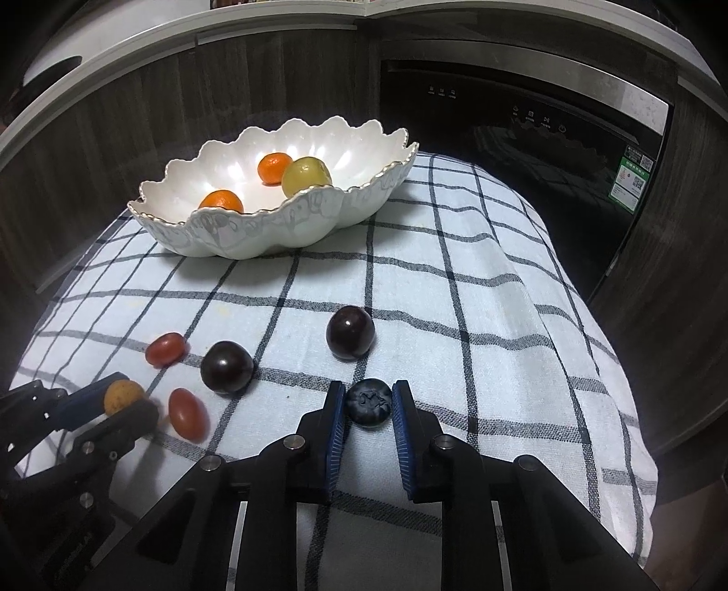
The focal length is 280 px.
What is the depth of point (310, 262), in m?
0.208
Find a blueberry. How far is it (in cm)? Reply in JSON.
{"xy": [368, 401], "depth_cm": 11.7}
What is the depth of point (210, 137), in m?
0.431
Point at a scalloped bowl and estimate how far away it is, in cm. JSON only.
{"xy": [255, 227], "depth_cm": 15.5}
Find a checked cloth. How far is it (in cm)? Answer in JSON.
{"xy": [454, 291], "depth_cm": 18.2}
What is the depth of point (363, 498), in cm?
10.1
